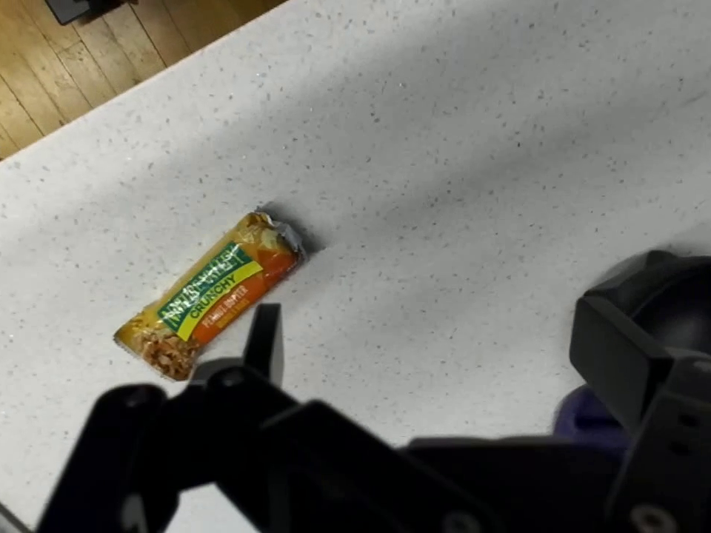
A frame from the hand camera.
larger camera distance the surface at (401, 149) or the surface at (583, 439): the surface at (583, 439)
lens-to-surface at (354, 399) distance: 15.3 inches
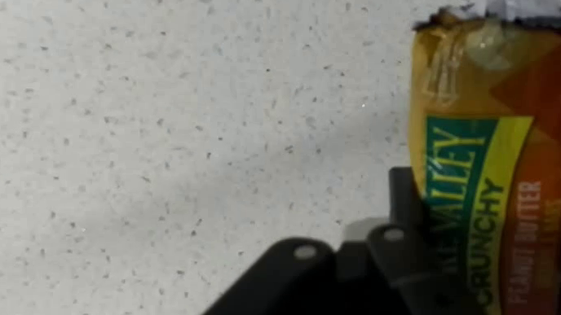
larger camera distance the surface at (518, 133) or the surface at (72, 92): the surface at (72, 92)
lens-to-surface at (127, 161) distance: 10.3 inches
